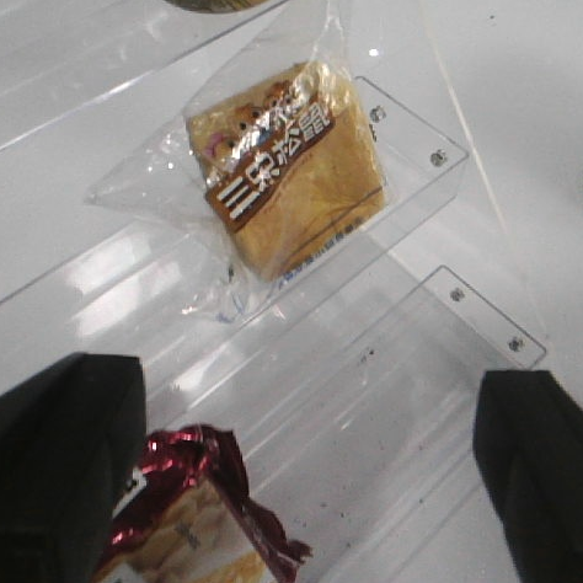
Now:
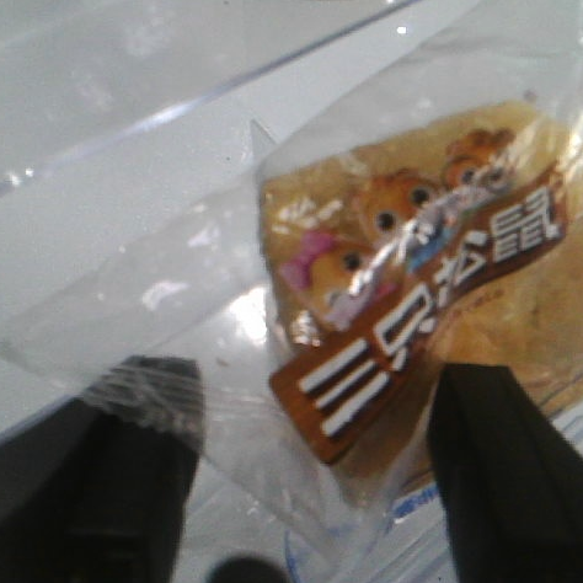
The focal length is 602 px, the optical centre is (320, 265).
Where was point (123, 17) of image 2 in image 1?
[116, 50]
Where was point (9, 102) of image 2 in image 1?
[41, 117]
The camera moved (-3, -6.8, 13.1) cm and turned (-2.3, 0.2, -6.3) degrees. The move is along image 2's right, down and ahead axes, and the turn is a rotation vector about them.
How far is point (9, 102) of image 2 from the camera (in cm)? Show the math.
In image 1: (41, 117)
Lens distortion: small
Without the rotation = (41, 117) rotated by (2.3, -0.2, 6.3) degrees = (55, 60)
Disparity in x = 55 − 9 = 46 px
Pixels from centre = 55 − 320 = -265 px
Depth = (focal length × move right − pixels from centre × move ahead) / disparity = (602 × (-3) − (-265) × 13.1) / 46 = (-1806 − (-3471.5)) / 46 = 1665.5 / 46 = 36.2 cm
